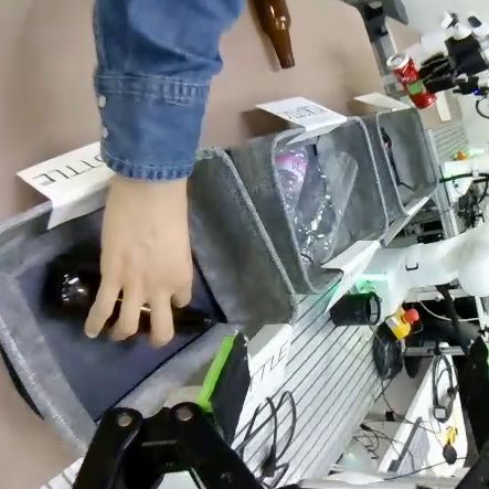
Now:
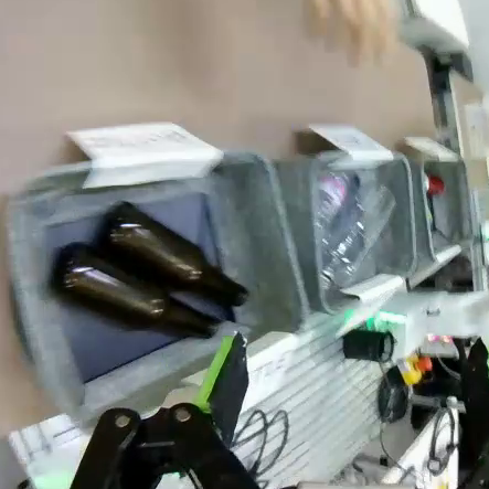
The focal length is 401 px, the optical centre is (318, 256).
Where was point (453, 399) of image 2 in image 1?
[445, 345]
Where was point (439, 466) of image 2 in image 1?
[445, 413]
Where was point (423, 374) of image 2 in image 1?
[412, 325]
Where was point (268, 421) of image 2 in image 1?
[275, 404]
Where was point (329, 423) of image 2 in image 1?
[332, 392]
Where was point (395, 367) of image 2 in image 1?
[384, 323]
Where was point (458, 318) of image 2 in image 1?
[437, 267]
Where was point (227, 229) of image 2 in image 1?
[199, 230]
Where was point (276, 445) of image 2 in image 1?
[287, 425]
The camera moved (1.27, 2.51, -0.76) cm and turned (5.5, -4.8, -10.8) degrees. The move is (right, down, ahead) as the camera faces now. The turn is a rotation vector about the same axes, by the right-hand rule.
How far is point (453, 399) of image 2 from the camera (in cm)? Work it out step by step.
Match in image 1: (445, 345)
Lens distortion: too large to triangulate
Depth ≈ 111.8 cm
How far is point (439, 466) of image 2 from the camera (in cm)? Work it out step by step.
Match in image 1: (445, 413)
Lens distortion: too large to triangulate
Depth ≈ 103.7 cm
